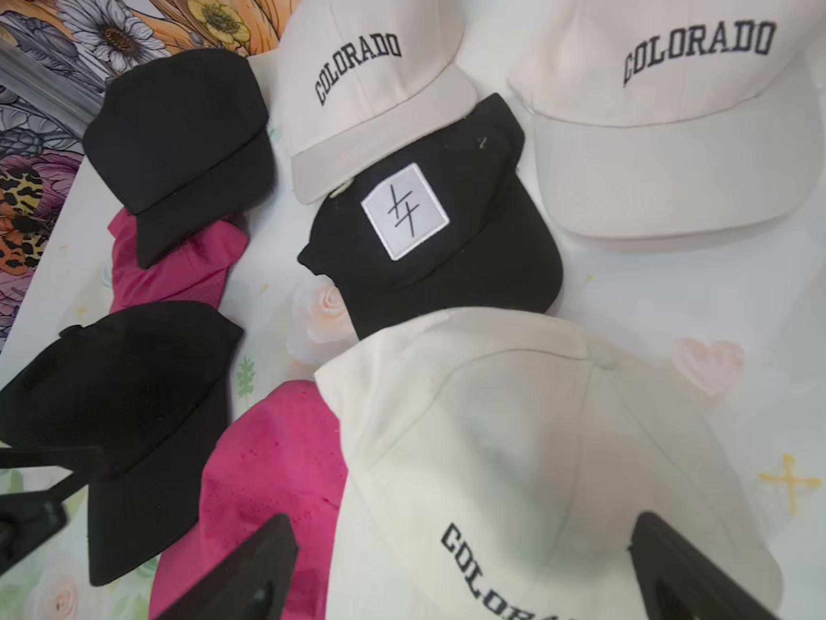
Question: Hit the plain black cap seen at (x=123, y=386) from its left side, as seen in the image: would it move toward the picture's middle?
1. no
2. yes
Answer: 2

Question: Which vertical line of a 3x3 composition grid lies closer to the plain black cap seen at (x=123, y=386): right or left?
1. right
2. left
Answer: 2

